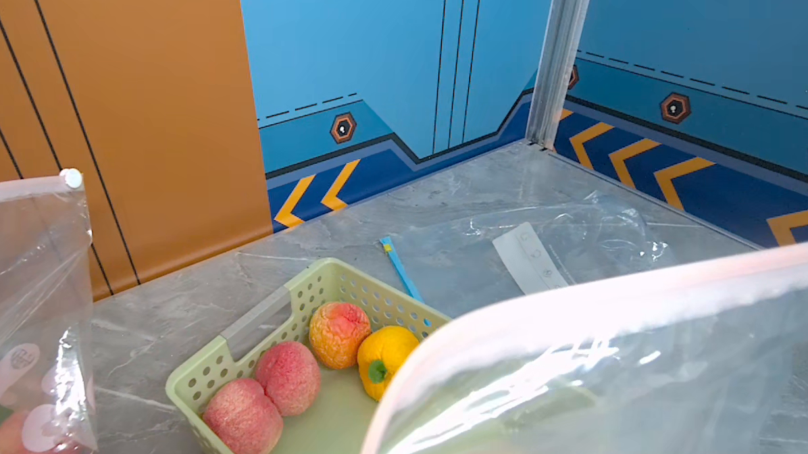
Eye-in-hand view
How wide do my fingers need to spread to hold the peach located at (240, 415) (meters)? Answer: I'd say 0.063 m.
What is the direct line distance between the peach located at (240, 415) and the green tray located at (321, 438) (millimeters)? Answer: Close to 85 mm.
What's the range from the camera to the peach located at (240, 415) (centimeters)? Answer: Around 37.3 cm.
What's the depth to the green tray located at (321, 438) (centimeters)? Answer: The depth is 41.6 cm.
